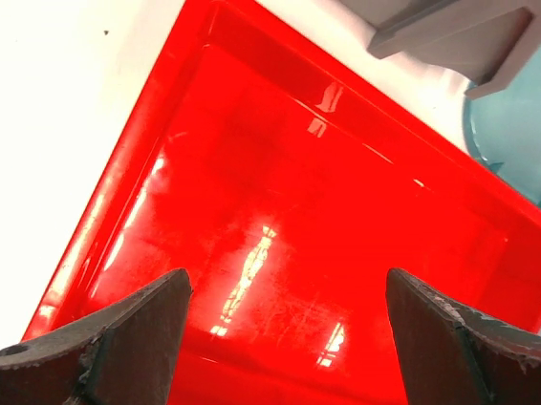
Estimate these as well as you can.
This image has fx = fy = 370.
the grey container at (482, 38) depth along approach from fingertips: 0.199 m
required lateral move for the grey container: right
